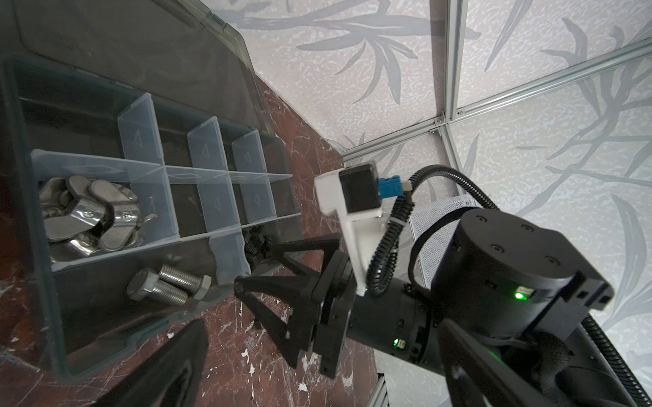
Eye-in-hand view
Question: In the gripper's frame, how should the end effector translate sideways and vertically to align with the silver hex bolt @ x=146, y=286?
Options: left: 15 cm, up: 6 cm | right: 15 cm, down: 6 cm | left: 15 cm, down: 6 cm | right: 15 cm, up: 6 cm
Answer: left: 15 cm, down: 6 cm

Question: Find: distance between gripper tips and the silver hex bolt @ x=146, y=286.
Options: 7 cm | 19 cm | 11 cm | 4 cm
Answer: 19 cm

